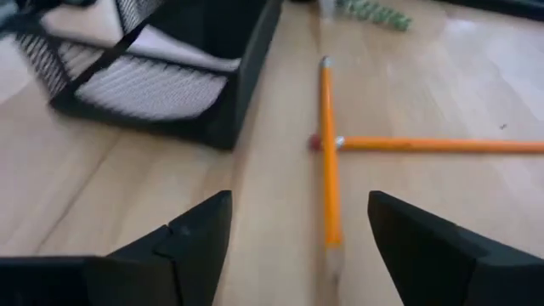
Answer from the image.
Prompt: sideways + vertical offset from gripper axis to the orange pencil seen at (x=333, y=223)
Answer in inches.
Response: Right: 0.7 inches, down: 0.9 inches.

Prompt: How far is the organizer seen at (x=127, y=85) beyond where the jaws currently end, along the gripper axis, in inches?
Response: 1.8 inches.

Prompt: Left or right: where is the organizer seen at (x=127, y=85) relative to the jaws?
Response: Left.

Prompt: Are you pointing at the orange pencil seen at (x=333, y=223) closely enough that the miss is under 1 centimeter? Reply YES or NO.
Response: NO.

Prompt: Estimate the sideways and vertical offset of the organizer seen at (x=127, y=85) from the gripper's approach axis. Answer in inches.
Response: Left: 3.3 inches, up: 1.6 inches.

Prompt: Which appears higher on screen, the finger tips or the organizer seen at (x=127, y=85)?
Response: The organizer seen at (x=127, y=85).

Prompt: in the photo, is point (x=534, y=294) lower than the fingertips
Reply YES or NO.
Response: YES.

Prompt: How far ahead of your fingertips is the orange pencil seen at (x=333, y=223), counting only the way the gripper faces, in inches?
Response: 0.6 inches.

